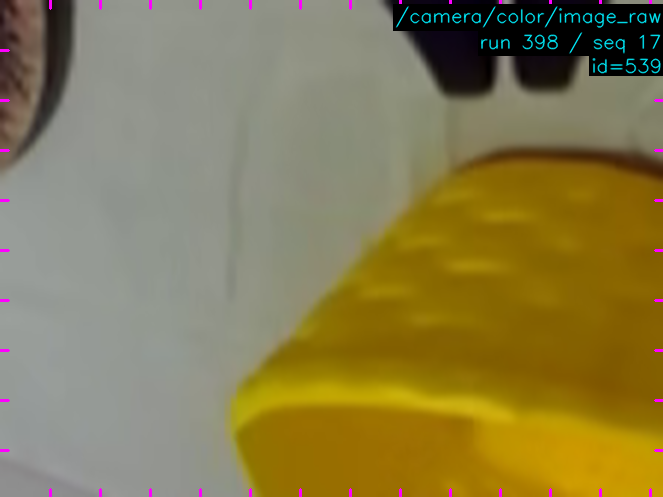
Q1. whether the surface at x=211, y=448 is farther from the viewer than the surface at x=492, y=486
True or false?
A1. true

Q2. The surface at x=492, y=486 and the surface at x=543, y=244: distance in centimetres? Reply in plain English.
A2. The distance separating the surface at x=492, y=486 and the surface at x=543, y=244 is roughly 21.9 cm.

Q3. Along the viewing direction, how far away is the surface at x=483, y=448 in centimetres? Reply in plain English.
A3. The distance from the camera to the surface at x=483, y=448 is 53.6 cm.

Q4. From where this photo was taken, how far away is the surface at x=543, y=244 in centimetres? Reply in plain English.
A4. The depth at the surface at x=543, y=244 is 34.9 cm.

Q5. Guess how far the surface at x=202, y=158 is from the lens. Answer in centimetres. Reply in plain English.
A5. The surface at x=202, y=158 appears at a camera distance of 46.3 cm.

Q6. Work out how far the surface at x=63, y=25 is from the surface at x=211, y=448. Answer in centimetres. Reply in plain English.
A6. The 3D distance between the surface at x=63, y=25 and the surface at x=211, y=448 comes to 31.1 cm.

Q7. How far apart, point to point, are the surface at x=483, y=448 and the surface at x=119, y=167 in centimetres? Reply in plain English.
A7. distance from the surface at x=483, y=448 to the surface at x=119, y=167 is roughly 21.4 cm

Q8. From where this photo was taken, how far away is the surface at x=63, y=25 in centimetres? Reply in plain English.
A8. The estimated depth of the surface at x=63, y=25 from the camera is 42.7 cm.

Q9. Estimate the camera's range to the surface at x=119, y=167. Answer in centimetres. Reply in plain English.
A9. The surface at x=119, y=167 is at a depth of 48.6 cm.

